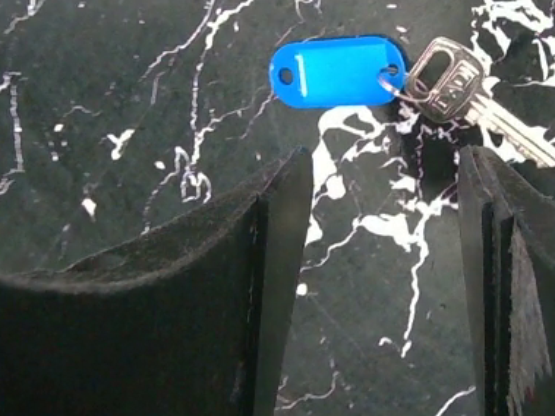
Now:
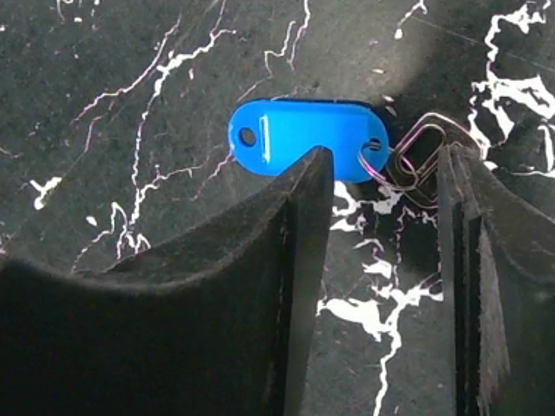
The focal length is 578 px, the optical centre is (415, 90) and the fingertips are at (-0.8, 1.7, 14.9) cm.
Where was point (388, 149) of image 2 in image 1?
[404, 74]
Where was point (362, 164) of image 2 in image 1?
[384, 87]
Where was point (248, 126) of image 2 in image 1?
[286, 66]
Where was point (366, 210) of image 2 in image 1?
[390, 131]
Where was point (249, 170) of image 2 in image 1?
[289, 105]
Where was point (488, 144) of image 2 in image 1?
[490, 61]
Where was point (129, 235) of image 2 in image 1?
[191, 174]
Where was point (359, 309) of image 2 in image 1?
[390, 223]
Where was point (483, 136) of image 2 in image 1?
[485, 54]
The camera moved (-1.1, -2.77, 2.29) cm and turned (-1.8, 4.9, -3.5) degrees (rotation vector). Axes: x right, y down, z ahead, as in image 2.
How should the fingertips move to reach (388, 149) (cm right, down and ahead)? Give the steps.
Same point in image 1: (404, 74)
Lens distortion: small
Without the rotation = (404, 74) rotated by (1.8, -4.9, 3.5) degrees = (356, 54)
Shift in y = 54 - 149 = -95 px
Pixels from centre = 54 - 90 = -36 px
Depth = (focal length × move down - pixels from centre × move ahead) / shift = (578 × (-2.77) - (-36) × 2.29) / (-95) = (-1601.06 - (-82.44)) / (-95) = -1518.62 / (-95) = 16.0 cm
Right of the camera = (x - centre x) × depth / focal length = (388 - 415) × 16.0 / 578 = -0.7 cm
Down from the camera = (y - centre y) × depth / focal length = (149 - 90) × 16.0 / 578 = 1.6 cm
Offset = (right, down, depth) - fingertips = (-0.7, 1.6, 16.0) - (-0.8, 1.7, 14.9) = (0.1, -0.1, 1.1) cm
Between the fingers? maybe
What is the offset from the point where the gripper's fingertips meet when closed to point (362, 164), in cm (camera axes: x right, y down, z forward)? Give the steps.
Same point in image 1: (384, 87)
Lens distortion: small
Without the rotation = (384, 87) rotated by (1.8, -4.9, 3.5) degrees = (335, 65)
Shift in y = 65 - 164 = -99 px
Pixels from centre = 65 - 90 = -25 px
Depth = (focal length × move down - pixels from centre × move ahead) / shift = (578 × (-2.77) - (-25) × 2.29) / (-99) = (-1601.06 - (-57.25)) / (-99) = -1543.81 / (-99) = 15.6 cm
Right of the camera = (x - centre x) × depth / focal length = (362 - 415) × 15.6 / 578 = -1.4 cm
Down from the camera = (y - centre y) × depth / focal length = (164 - 90) × 15.6 / 578 = 2.0 cm
Offset = (right, down, depth) - fingertips = (-1.4, 2.0, 15.6) - (-0.8, 1.7, 14.9) = (-0.6, 0.3, 0.7) cm
Between the fingers? yes
